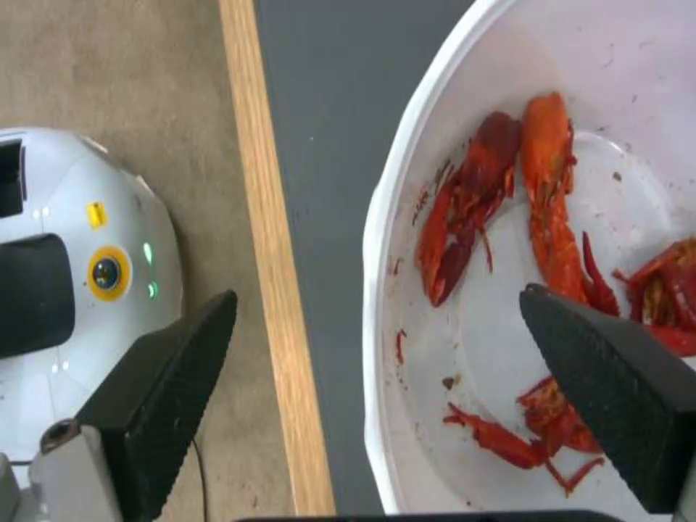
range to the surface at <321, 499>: 20.7 cm
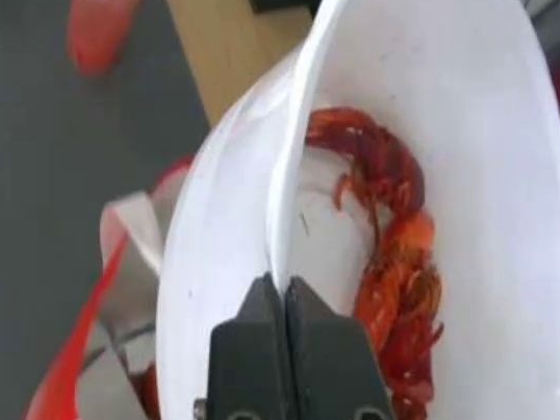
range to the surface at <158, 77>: 65.8 cm
